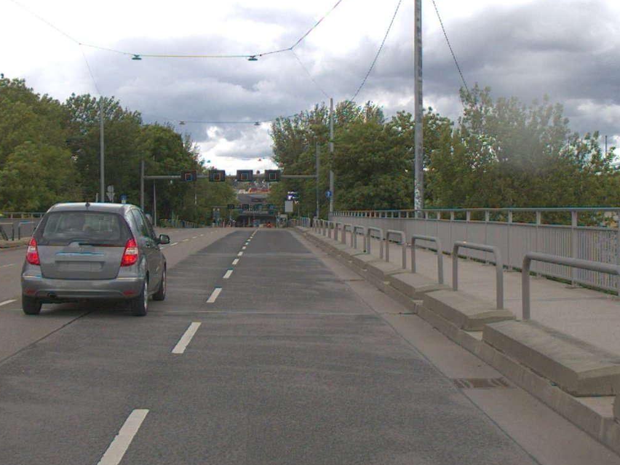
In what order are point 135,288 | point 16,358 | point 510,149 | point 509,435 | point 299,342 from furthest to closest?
1. point 510,149
2. point 135,288
3. point 299,342
4. point 16,358
5. point 509,435

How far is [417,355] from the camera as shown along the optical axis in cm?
1060

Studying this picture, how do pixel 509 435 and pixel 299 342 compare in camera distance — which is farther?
pixel 299 342

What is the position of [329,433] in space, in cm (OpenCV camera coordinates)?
(14, 132, 692)

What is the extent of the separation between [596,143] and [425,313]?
26.4 meters

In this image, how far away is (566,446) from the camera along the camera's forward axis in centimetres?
652

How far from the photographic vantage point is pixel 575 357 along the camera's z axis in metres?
8.06

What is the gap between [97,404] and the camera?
7.68 meters

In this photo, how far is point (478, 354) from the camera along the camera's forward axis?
10713mm

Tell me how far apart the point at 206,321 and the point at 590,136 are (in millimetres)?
28409

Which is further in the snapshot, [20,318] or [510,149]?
[510,149]

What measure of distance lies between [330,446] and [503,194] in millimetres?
33905

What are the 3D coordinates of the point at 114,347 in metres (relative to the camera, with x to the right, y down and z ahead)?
(-2.14, 1.20, 10.87)

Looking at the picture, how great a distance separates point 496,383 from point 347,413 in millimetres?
1984

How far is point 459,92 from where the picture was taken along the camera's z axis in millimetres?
35485

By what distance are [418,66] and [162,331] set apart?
27047 millimetres

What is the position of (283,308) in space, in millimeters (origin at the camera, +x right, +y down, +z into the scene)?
(-417, 1144, 15783)

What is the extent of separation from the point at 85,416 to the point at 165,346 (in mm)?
3740

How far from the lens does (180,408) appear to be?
24.8 ft

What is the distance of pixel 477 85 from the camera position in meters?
35.2

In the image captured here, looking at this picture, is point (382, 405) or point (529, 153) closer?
point (382, 405)

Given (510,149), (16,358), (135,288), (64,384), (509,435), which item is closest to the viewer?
(509,435)

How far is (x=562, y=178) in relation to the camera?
4017 cm
